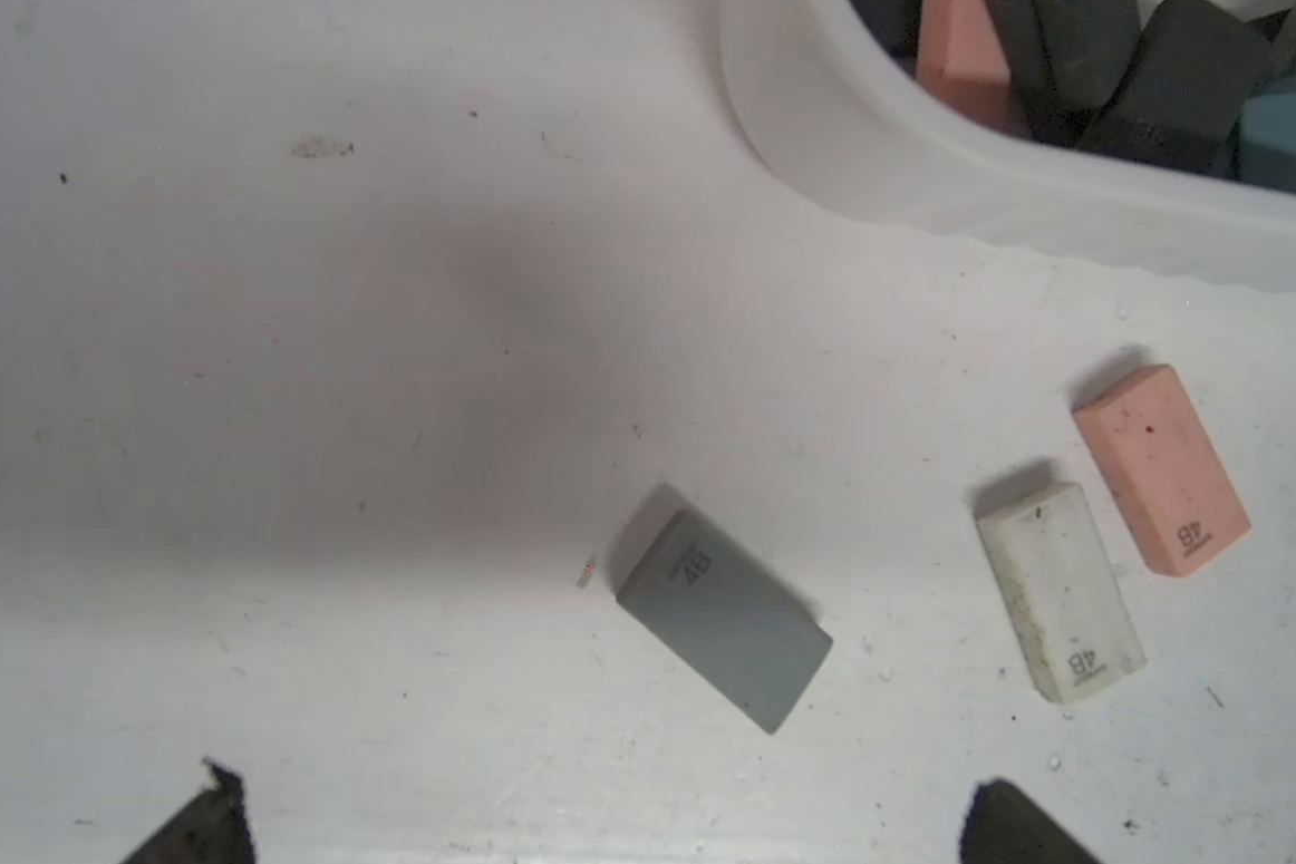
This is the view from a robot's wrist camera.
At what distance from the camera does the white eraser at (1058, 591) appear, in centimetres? 17.8 centimetres.
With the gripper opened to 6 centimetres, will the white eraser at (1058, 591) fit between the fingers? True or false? True.
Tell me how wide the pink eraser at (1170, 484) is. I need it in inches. 1.1 inches.
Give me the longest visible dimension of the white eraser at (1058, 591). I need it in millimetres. 46 millimetres.
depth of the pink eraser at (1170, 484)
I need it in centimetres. 18.5 centimetres.
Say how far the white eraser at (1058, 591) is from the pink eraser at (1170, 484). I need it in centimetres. 4.0 centimetres.
